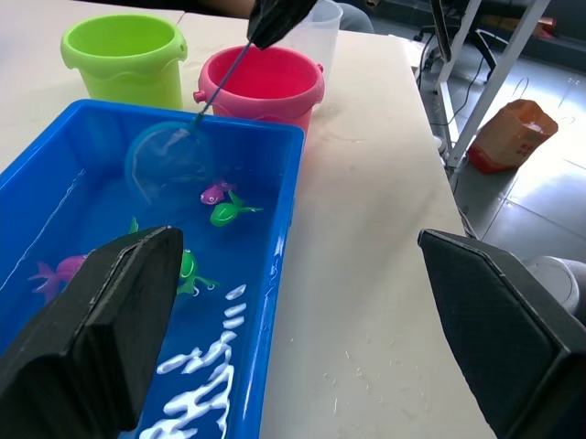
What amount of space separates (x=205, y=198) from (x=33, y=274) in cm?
12.4

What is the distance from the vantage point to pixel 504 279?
68 millimetres

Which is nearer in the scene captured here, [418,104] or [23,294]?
[23,294]

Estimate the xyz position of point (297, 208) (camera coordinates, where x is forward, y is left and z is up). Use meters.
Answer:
(0.314, -0.005, 0.011)

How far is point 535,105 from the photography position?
1320 millimetres

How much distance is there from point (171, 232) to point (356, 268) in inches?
7.89

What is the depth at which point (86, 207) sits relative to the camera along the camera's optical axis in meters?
0.281

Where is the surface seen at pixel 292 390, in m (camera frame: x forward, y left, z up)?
(0.202, -0.001, -0.096)

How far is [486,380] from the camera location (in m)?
0.071

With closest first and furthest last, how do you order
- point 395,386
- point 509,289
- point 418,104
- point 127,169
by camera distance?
point 509,289 → point 395,386 → point 127,169 → point 418,104

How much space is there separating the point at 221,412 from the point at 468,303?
15.3cm

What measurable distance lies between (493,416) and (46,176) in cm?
28.3

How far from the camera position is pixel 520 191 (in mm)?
1389

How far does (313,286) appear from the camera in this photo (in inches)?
10.05

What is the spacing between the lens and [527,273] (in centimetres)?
6.9

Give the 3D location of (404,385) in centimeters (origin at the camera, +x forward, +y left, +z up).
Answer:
(21.2, -6.7, -9.7)

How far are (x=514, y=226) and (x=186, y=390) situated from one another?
1372 mm

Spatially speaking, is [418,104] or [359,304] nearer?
[359,304]

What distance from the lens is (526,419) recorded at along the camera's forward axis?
2.45 inches

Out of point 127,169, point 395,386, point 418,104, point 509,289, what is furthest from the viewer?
point 418,104

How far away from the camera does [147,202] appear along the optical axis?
28.5cm

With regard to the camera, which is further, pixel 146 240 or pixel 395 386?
pixel 395 386

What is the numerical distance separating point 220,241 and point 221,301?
0.052m
